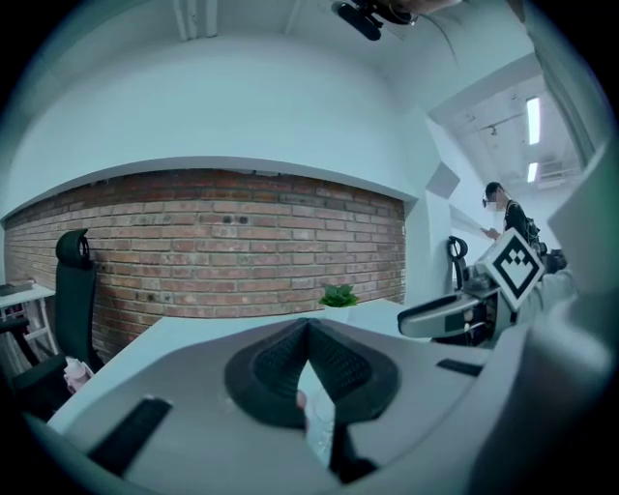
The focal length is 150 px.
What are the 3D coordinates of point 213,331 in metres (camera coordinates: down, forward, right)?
(0.319, 0.450, -0.366)

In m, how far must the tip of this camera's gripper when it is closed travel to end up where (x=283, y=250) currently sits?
0.575

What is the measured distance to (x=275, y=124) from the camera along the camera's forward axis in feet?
1.737

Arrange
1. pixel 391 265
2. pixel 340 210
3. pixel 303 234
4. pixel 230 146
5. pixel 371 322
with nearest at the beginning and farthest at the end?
pixel 230 146
pixel 371 322
pixel 303 234
pixel 340 210
pixel 391 265

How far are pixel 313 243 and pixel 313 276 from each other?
0.168m

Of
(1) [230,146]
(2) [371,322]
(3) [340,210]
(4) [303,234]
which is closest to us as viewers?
(1) [230,146]

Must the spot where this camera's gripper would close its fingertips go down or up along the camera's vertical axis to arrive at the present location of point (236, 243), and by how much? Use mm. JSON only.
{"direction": "up", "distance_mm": 72}

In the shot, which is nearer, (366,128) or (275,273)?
(275,273)

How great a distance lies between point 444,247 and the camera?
845mm

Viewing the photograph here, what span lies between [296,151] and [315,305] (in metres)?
0.732

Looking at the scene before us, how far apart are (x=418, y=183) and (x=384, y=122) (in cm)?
50.6

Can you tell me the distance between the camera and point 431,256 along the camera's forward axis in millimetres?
784

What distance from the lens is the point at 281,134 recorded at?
53.9cm

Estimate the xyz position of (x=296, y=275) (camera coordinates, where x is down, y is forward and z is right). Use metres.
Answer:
(0.132, 0.685, -0.064)

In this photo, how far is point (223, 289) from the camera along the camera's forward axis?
57.0 cm

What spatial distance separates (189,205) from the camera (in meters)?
0.528

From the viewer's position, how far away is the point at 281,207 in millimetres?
673

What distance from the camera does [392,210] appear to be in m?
0.927

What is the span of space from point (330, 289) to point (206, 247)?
0.553 m

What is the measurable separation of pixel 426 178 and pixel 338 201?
0.653 m

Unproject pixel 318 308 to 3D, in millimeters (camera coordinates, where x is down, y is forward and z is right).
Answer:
(315, 712, 45)

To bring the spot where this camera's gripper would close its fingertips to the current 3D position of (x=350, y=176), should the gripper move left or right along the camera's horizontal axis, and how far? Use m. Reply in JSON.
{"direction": "right", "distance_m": 0.190}

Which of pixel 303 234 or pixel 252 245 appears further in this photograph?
pixel 303 234

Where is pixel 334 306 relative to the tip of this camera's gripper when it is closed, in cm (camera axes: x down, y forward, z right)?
(17.3, 41.6, 8.4)

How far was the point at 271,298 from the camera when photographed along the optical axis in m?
0.638

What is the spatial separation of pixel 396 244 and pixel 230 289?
3.363ft
